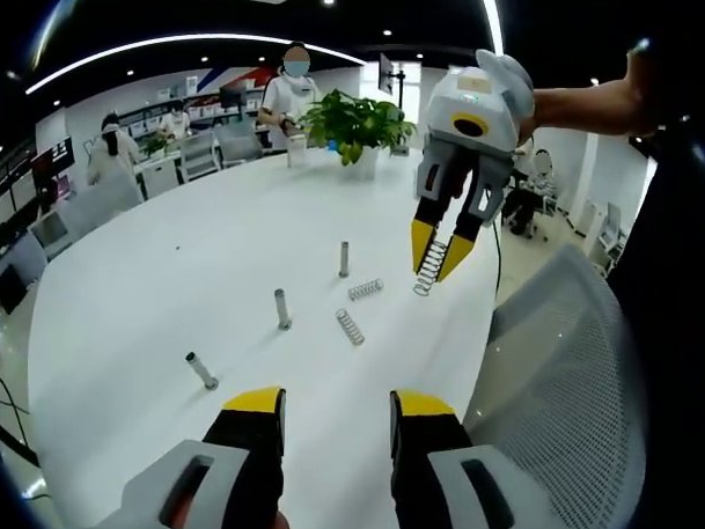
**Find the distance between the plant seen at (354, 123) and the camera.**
695mm

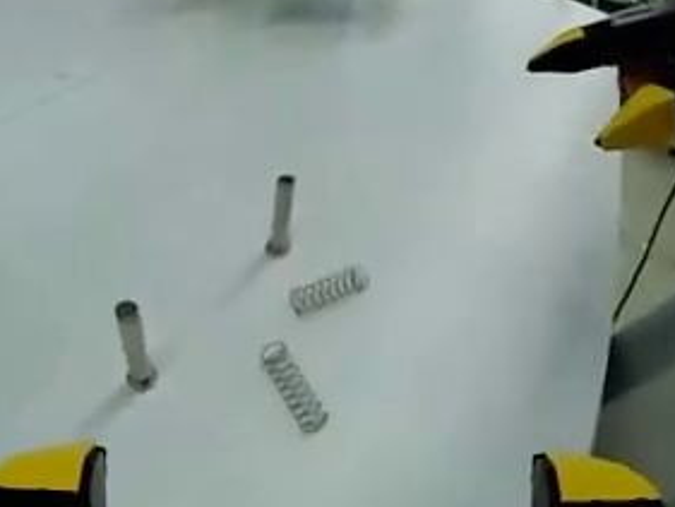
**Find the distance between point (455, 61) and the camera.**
700mm

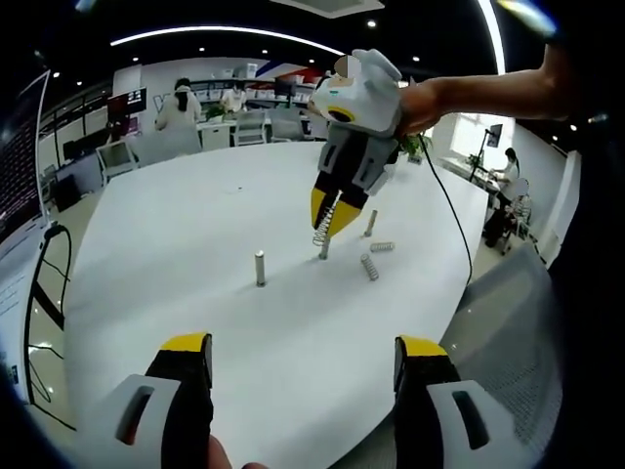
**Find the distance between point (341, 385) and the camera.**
186mm

